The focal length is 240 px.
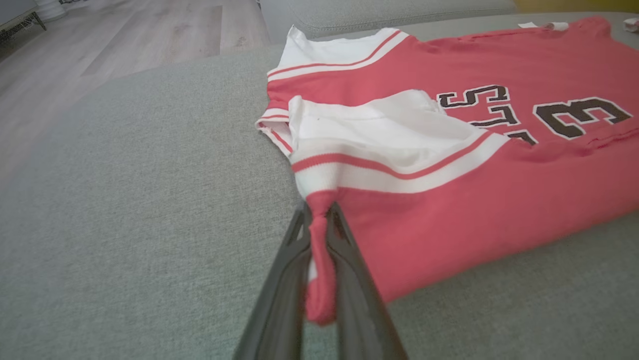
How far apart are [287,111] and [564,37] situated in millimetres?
340

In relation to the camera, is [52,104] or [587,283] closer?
[587,283]

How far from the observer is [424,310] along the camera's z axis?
0.395 ft

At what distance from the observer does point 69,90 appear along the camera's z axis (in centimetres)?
109.8

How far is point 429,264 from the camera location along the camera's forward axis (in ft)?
0.377

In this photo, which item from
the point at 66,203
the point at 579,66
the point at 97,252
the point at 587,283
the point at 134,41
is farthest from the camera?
the point at 134,41

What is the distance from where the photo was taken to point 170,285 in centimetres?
13.3

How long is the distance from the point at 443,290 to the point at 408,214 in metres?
0.043

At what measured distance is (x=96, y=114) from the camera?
257 millimetres

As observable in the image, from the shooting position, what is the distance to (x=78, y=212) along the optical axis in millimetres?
169

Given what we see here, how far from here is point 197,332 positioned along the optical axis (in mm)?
120

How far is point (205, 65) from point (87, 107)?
0.483ft

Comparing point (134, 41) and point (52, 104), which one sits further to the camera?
point (134, 41)

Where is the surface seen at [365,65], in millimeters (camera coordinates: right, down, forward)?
(46, -124, 241)

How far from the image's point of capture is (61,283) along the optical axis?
0.137m

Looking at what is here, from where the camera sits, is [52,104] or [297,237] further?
[52,104]

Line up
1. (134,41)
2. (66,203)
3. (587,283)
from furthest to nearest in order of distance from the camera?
(134,41) > (66,203) > (587,283)

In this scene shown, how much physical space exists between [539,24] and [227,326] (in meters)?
0.508

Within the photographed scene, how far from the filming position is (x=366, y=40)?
0.879 ft

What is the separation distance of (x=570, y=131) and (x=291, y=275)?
0.777 ft

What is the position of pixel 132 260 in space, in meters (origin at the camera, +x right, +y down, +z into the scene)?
(-0.111, 0.042, 0.142)

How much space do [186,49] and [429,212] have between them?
1.613m

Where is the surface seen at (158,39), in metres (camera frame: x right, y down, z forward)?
(-0.971, -0.917, 1.431)
